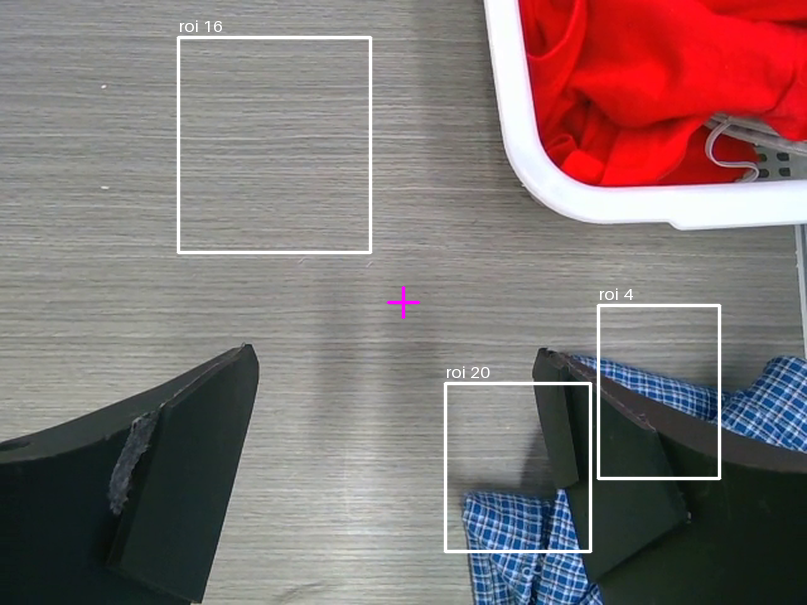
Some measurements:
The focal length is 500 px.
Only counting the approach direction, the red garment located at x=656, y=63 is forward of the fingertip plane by 115 mm.
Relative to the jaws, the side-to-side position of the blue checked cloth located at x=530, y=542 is 62 mm right.
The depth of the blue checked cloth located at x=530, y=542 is 233 mm.
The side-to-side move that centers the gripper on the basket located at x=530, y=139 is 50 mm right.
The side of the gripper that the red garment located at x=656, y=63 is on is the right.
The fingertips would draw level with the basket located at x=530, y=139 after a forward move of 86 mm.
